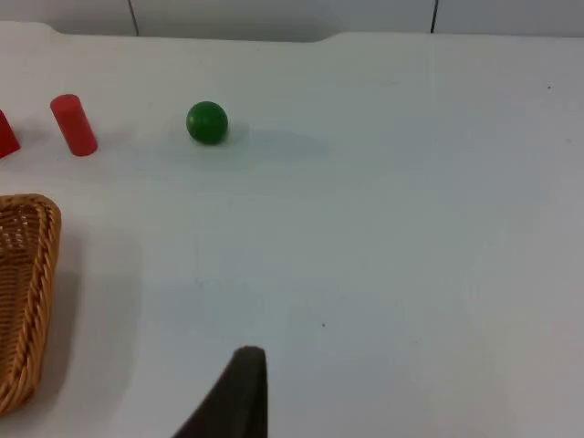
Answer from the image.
red cylinder in frame ... true
the point at column 201, row 247 distance from viewpoint (centimeters) ... 50
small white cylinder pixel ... no small white cylinder in this image
